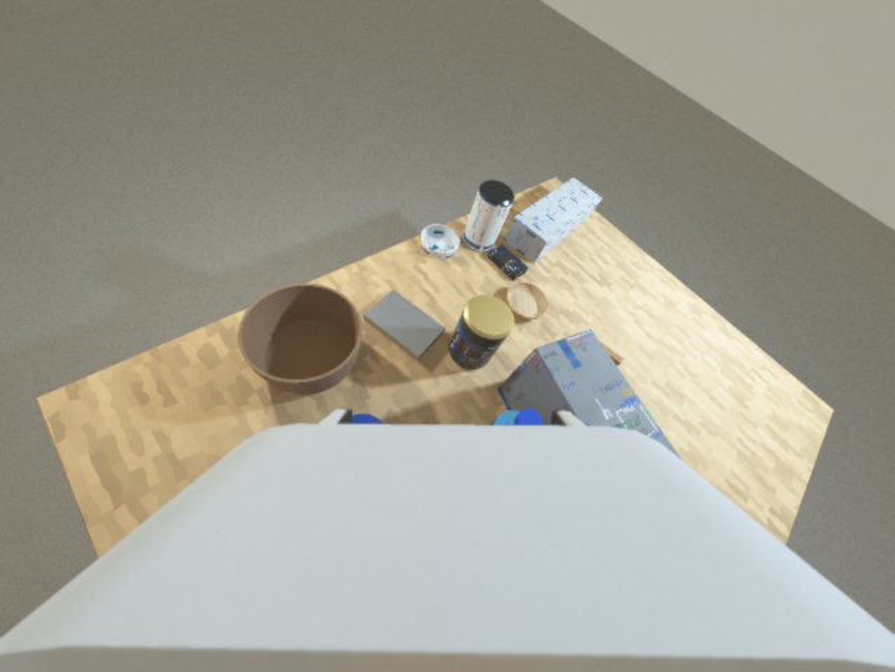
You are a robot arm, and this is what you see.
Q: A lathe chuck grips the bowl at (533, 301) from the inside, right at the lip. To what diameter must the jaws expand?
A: ~8 centimeters
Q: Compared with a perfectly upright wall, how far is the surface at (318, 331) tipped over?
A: ~90 deg
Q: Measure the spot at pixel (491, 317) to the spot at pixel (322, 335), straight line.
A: ~26 centimeters
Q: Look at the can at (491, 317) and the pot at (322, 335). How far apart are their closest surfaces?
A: ~14 centimeters
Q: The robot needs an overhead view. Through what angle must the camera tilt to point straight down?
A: ~32 deg
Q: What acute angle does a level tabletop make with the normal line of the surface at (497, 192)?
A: ~89 deg
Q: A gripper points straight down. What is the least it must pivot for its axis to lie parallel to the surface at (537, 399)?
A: ~0 deg
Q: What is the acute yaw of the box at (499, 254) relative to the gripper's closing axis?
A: ~47 deg
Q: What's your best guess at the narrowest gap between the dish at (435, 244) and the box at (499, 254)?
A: ~6 centimeters
